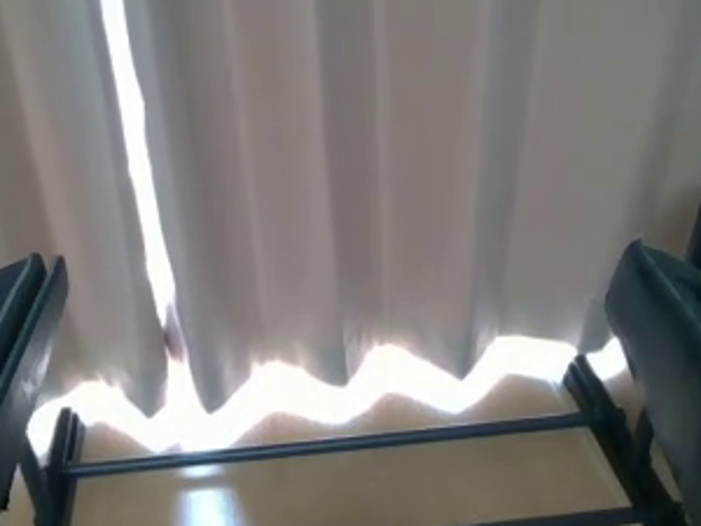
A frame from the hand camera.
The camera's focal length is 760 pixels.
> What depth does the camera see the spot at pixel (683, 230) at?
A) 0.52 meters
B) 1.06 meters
B)
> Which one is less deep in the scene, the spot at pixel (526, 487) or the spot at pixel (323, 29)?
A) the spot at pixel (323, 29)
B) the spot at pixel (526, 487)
A)
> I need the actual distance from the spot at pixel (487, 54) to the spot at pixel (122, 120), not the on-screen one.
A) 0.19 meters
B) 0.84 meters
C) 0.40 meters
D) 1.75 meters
C)
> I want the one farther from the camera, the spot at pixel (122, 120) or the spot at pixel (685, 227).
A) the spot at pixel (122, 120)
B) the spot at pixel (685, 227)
B)
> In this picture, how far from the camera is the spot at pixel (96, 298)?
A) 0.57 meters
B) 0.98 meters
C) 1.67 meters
B)
